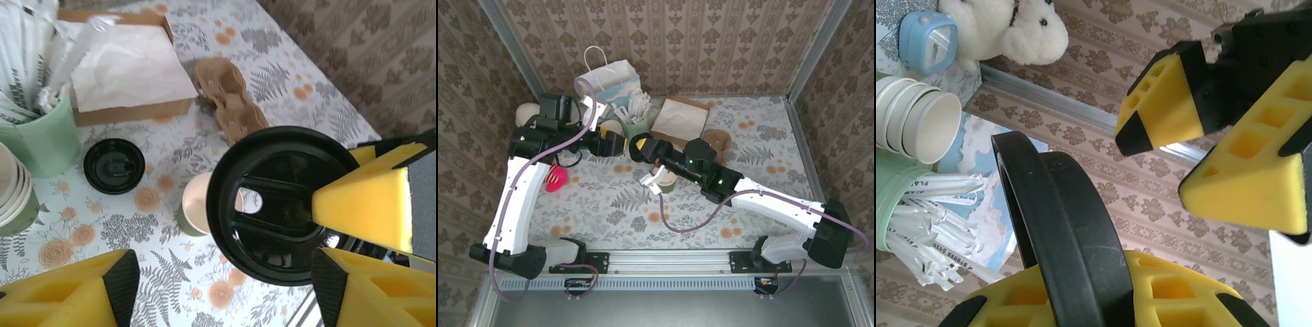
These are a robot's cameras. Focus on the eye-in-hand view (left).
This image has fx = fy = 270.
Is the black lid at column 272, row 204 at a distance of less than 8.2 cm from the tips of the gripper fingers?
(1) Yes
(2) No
(1) Yes

